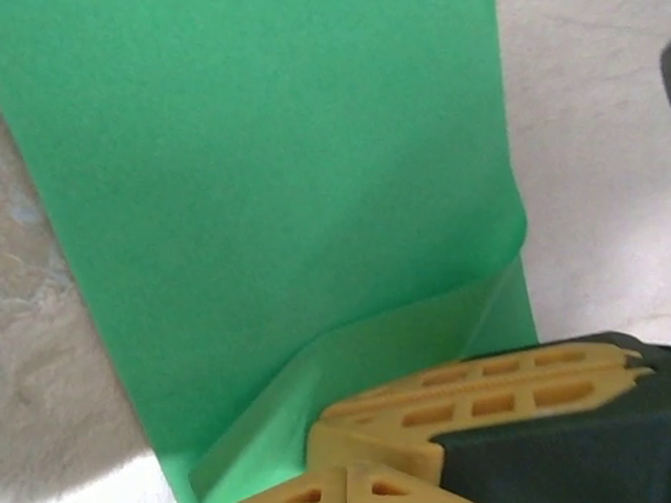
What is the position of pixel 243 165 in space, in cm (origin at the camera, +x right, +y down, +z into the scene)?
(-1.6, -1.5, 9.9)

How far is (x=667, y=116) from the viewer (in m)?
0.17

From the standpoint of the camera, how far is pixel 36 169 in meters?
0.08

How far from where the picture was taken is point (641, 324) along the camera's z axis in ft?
0.62

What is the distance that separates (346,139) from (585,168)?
79mm

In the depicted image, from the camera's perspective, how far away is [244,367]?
0.11 meters

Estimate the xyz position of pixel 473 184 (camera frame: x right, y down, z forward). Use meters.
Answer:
(0.032, -0.015, 0.130)

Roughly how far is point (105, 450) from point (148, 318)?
2.5cm

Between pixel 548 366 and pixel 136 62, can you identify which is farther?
pixel 548 366

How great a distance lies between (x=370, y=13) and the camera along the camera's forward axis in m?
0.11

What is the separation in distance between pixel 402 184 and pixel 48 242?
68mm

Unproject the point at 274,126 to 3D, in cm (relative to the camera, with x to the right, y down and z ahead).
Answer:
(-1.1, -2.2, 10.0)

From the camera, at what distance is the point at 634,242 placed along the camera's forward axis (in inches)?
6.84

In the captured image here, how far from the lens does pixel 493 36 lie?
124 mm

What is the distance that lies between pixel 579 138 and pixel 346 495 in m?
0.11

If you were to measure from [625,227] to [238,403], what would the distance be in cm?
12.9

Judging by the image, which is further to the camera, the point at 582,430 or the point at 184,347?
the point at 184,347

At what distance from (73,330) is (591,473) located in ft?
0.27

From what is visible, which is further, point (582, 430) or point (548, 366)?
point (548, 366)

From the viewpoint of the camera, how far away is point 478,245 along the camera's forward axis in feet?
0.44

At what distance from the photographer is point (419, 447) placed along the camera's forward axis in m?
0.09
